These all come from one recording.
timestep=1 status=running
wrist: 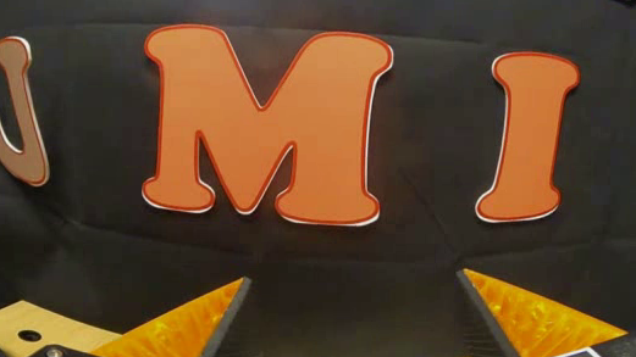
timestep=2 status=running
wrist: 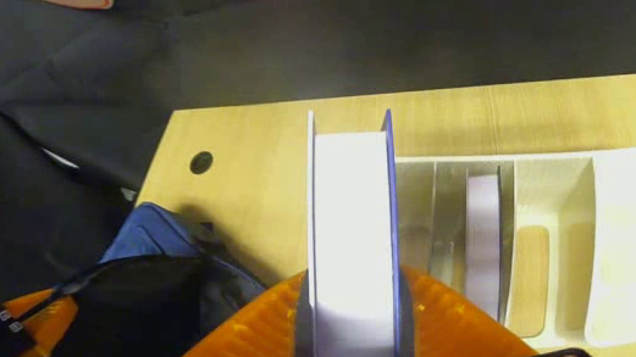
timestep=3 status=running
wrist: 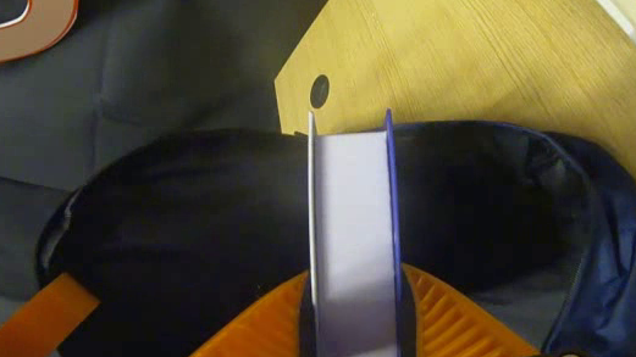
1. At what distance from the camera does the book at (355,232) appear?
0.152 m
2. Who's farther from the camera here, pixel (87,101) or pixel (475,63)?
pixel (87,101)
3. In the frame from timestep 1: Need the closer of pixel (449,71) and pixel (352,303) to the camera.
pixel (449,71)
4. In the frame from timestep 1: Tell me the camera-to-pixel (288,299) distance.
0.644 m
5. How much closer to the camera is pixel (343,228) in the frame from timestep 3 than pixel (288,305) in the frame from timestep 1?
0.495 m
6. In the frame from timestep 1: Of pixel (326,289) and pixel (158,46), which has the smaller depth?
pixel (158,46)
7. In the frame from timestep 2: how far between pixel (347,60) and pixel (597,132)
0.410 m
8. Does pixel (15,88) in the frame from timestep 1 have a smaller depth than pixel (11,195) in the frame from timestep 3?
yep
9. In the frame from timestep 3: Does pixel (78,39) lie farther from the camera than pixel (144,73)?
nope
